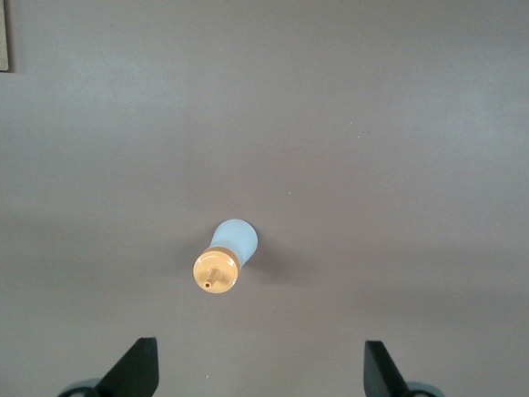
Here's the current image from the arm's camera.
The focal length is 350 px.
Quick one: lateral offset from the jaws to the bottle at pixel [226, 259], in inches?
Left: 2.3 in
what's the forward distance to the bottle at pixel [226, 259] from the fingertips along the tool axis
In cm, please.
Approx. 24.7 cm
